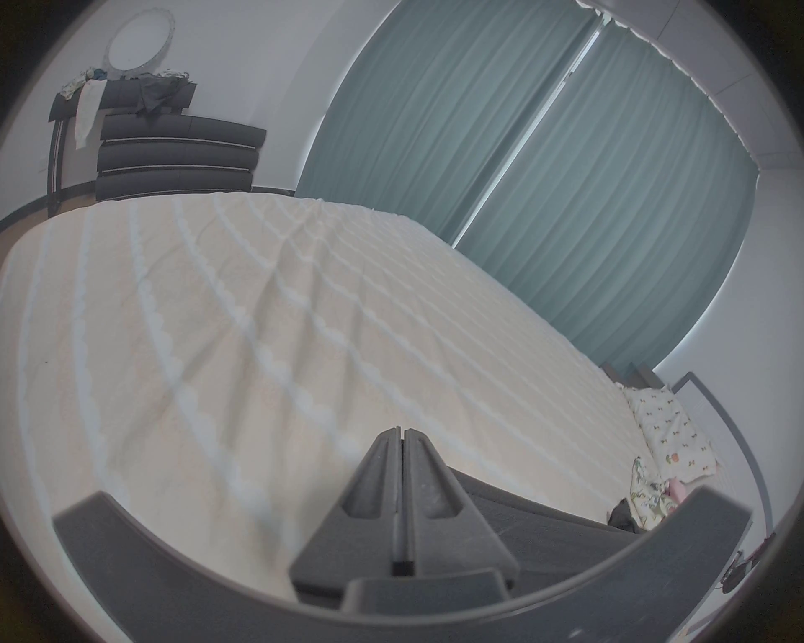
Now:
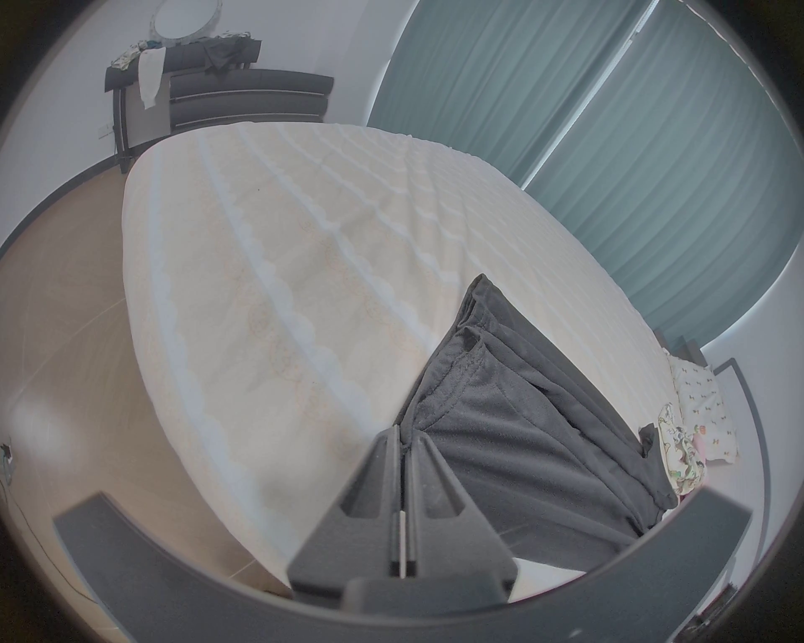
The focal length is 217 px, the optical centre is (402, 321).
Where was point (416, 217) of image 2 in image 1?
[250, 380]
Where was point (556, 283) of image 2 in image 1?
[498, 400]
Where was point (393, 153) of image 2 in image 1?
[279, 230]
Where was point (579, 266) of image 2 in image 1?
[523, 338]
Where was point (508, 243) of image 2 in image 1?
[426, 362]
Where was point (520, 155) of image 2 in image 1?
[451, 209]
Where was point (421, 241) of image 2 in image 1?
[244, 449]
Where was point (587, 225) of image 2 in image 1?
[523, 274]
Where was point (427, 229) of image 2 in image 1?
[265, 409]
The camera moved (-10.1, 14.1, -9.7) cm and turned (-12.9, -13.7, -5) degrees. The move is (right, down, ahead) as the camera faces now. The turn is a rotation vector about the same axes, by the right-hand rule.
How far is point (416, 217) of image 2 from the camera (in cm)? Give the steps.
Same point in image 1: (250, 380)
Lens distortion: too large to triangulate
Estimated depth: about 27.4 cm
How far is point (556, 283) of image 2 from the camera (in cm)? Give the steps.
Same point in image 1: (498, 400)
Lens distortion: too large to triangulate
Estimated depth: about 36.4 cm
